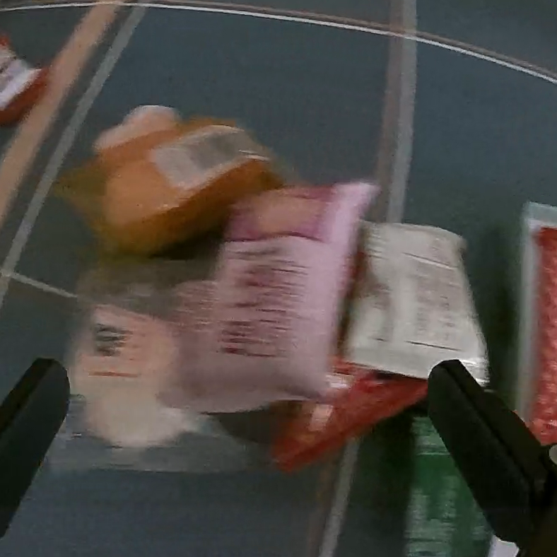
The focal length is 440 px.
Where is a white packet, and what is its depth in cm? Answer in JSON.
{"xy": [417, 300], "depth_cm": 16.7}
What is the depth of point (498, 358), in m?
0.184
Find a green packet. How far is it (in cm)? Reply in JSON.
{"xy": [445, 497], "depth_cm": 14.2}
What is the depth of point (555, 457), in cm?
6.1
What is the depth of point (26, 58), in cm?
28.8
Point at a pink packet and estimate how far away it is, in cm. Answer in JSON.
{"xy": [283, 292], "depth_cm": 13.6}
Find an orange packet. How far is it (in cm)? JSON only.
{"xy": [169, 186], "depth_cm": 17.5}
